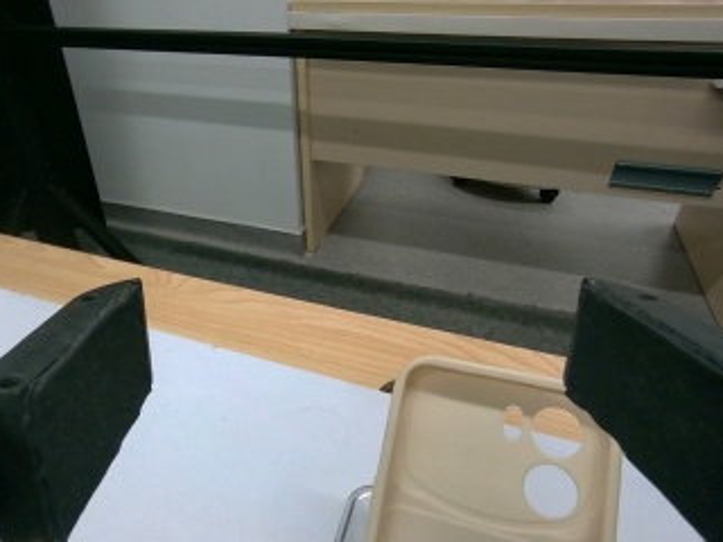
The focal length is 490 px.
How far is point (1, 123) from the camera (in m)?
1.32
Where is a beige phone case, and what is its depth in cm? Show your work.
Location: (502, 459)
Opposite edges: (385, 448), (620, 462)
Span in pixels = √((620 - 385)² + (462 - 448)²) = 235 px
Actual span ≈ 8.1 cm
Distance from the camera = focal length · actual span / span in pixels = 490 · 8.1 / 235 = 16.9 cm
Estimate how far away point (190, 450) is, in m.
0.30
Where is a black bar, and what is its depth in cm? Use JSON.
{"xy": [516, 53], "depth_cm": 81.4}
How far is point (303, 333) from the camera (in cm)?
41.0
